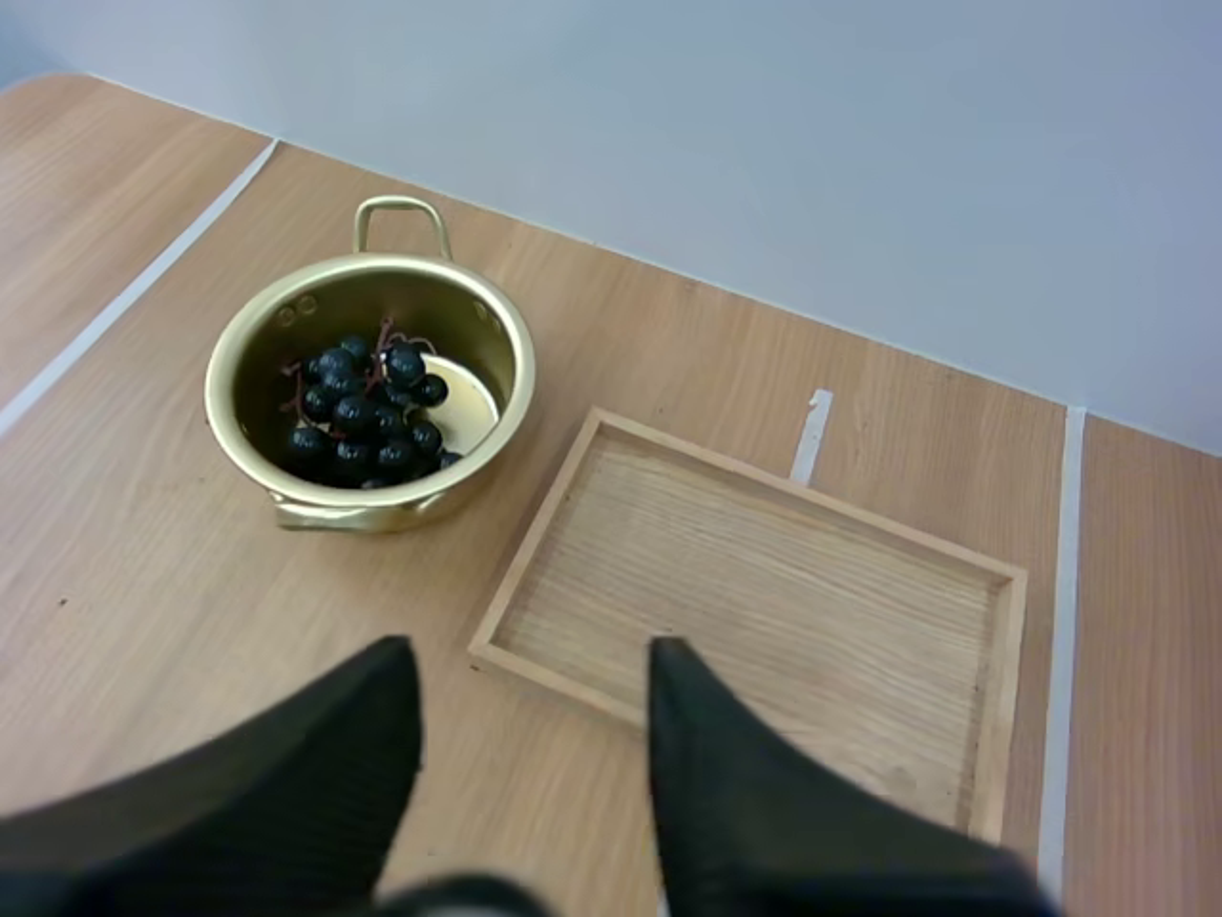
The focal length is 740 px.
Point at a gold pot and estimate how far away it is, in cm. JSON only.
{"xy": [440, 300], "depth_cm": 43.9}
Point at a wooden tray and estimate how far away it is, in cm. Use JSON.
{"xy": [863, 631], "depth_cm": 39.8}
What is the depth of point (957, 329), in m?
0.486
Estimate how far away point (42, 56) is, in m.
0.596
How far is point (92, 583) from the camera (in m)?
0.387
